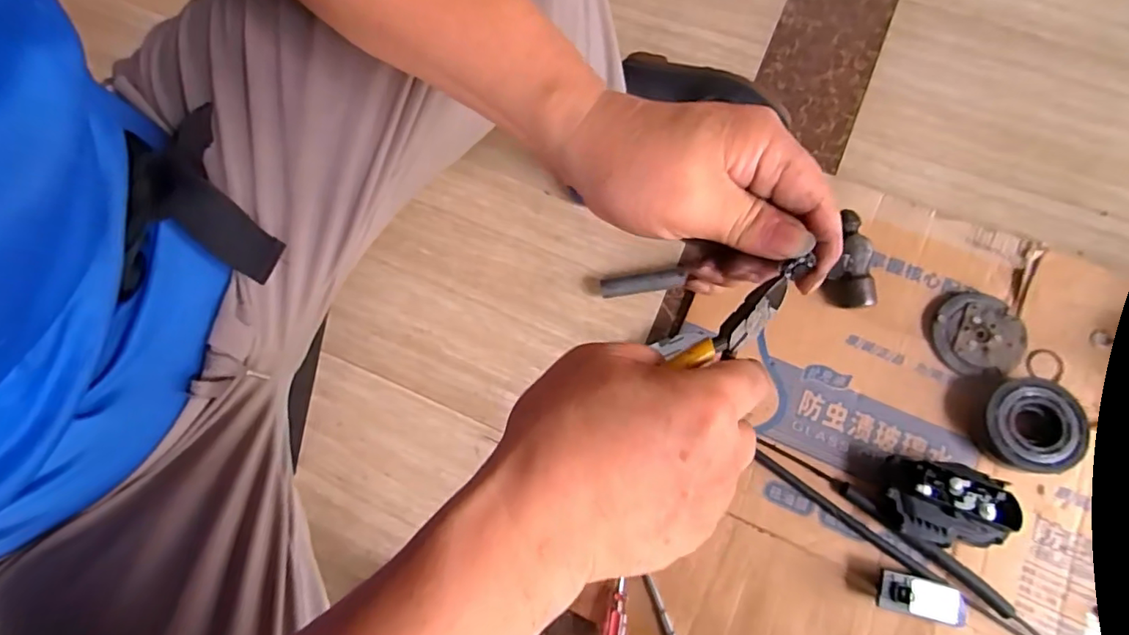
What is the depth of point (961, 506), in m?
0.58
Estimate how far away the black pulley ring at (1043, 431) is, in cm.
63.5
